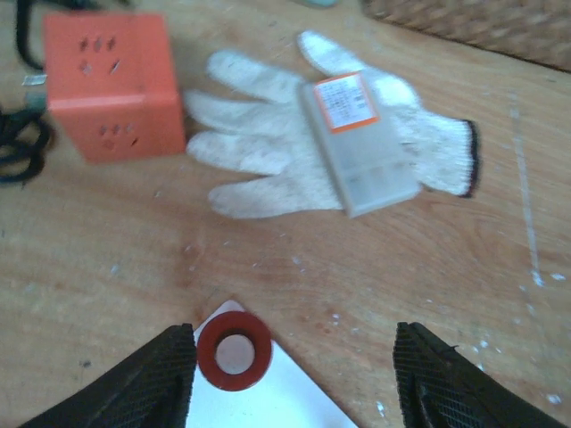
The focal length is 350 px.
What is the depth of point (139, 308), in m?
0.192
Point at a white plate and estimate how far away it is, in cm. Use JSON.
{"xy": [277, 402], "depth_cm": 17.8}
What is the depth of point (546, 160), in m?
0.292
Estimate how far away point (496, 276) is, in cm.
24.4
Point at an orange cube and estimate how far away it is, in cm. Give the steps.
Pixel: (111, 85)
Endpoints: (47, 90), (175, 80)
Apparent size = sqrt((175 - 47)^2 + (90 - 80)^2) = 128 px
True size ≈ 5.8 cm
Distance = focal length * true size / apparent size = 350 * 5.8 / 128 = 15.9 cm
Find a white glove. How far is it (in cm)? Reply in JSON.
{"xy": [260, 152], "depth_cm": 22.6}
